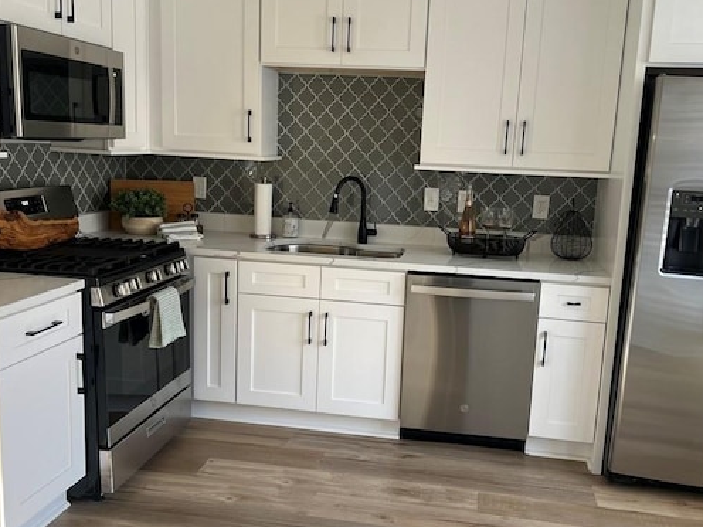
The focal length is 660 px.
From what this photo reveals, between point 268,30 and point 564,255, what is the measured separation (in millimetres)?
1872

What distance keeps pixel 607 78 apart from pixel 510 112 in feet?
1.50

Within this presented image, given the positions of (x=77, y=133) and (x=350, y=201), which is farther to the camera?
(x=350, y=201)

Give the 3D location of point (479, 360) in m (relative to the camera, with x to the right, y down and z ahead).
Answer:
(0.60, 0.45, 3.08)

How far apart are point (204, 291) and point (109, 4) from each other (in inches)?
54.8

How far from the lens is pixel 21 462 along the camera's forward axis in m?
2.23

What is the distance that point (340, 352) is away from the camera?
321 cm

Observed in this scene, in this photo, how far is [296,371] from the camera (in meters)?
3.27

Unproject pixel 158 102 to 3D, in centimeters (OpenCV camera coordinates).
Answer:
(-100, -83, 347)

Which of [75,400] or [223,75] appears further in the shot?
[223,75]

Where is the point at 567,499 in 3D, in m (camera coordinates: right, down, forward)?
(0.92, 1.00, 2.79)

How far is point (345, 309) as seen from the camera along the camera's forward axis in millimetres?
3167

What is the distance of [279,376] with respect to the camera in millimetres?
3293

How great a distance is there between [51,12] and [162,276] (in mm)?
1140

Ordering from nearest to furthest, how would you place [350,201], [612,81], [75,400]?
[75,400] → [612,81] → [350,201]

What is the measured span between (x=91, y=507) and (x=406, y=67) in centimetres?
236

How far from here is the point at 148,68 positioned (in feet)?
11.2

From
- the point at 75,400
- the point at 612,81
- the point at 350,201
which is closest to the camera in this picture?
the point at 75,400

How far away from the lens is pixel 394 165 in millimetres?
3642

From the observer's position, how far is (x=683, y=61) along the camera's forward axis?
2.69m

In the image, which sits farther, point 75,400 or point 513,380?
point 513,380

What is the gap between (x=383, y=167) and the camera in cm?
365

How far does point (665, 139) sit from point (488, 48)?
948 millimetres
